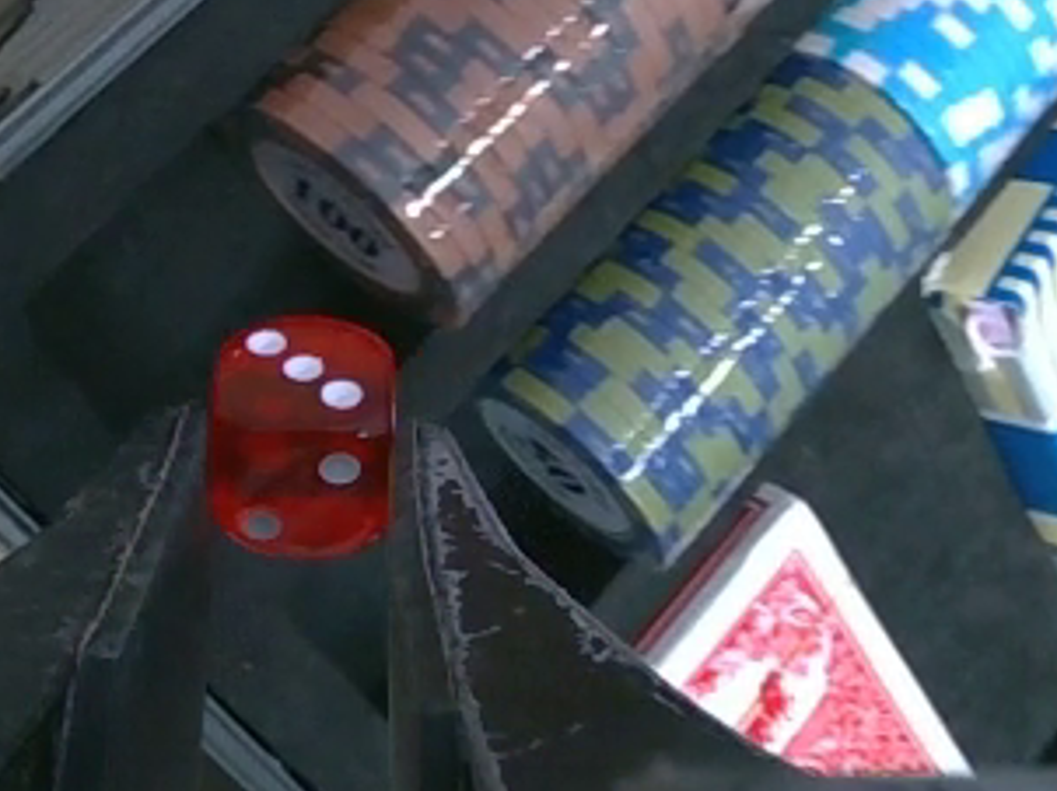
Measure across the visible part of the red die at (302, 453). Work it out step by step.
Real size ≈ 2.4 cm
Endpoints: (302, 316), (302, 558)
Size in pixels = 558 - 316 = 242 px
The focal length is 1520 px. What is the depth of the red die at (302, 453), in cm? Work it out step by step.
Distance from the camera = focal length · real size / size in pixels = 1520 · 2.4 / 242 = 15.1 cm
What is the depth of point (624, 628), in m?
0.218
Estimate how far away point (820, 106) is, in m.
0.210
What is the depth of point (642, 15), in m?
0.179
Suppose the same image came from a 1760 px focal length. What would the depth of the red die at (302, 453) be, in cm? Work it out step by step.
Distance from the camera = focal length · real size / size in pixels = 1760 · 2.4 / 242 = 17.5 cm
